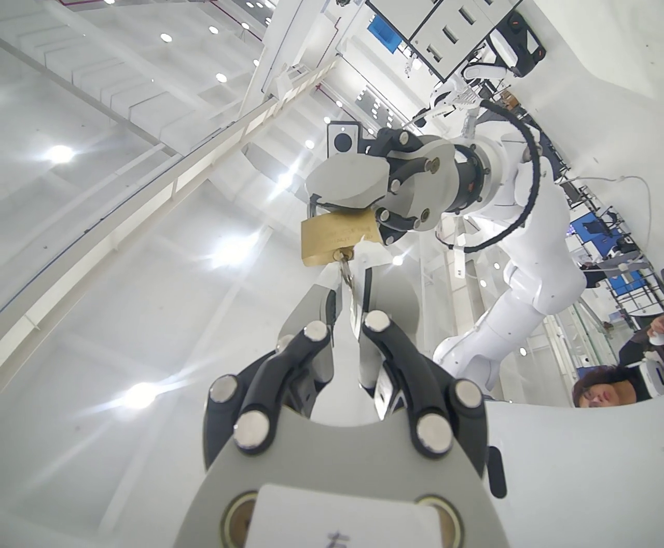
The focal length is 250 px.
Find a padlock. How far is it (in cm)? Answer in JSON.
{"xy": [337, 234], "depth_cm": 14.6}
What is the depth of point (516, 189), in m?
0.287
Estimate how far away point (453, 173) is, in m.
0.212
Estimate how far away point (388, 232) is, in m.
0.203
